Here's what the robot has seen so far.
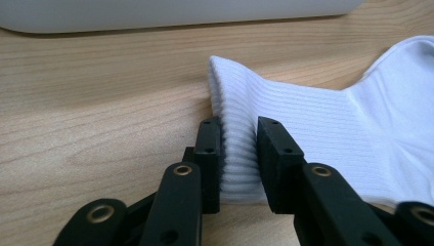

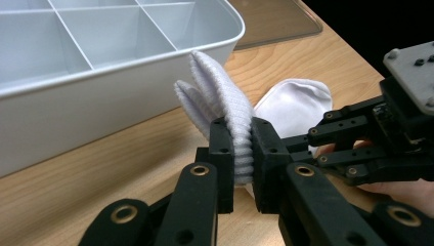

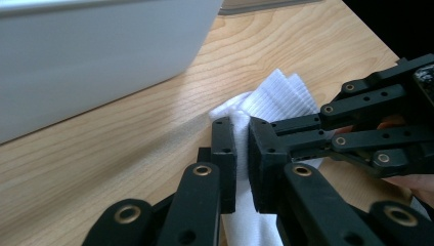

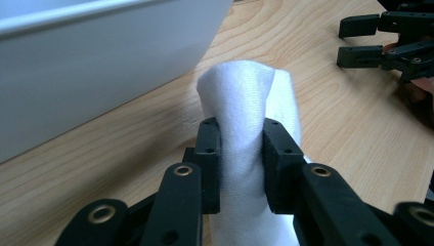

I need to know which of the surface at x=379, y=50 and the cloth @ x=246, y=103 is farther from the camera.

The surface at x=379, y=50

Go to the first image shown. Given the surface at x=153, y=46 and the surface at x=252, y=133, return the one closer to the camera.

The surface at x=252, y=133

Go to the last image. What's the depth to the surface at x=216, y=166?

~7.7 cm

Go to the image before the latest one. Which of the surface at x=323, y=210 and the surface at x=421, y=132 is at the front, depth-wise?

The surface at x=323, y=210

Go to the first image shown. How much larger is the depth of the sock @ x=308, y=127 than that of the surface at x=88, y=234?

~13.7 cm

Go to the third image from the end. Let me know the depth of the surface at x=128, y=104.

~22.0 cm

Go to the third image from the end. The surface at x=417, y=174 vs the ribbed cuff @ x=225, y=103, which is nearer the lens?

The ribbed cuff @ x=225, y=103

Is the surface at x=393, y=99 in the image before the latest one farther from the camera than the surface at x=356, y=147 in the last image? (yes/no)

No

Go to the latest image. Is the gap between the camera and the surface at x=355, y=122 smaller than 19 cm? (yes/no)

No

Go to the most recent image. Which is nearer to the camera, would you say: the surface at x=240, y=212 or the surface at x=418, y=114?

The surface at x=240, y=212

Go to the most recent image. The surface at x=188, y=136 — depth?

~19.6 cm

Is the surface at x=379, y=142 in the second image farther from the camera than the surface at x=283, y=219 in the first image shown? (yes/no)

Yes

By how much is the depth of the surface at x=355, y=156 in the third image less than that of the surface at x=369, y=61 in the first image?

9.1 cm

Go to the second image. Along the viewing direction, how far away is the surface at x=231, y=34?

~27.1 cm

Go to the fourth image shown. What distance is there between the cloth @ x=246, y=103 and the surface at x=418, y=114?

~39.3 cm

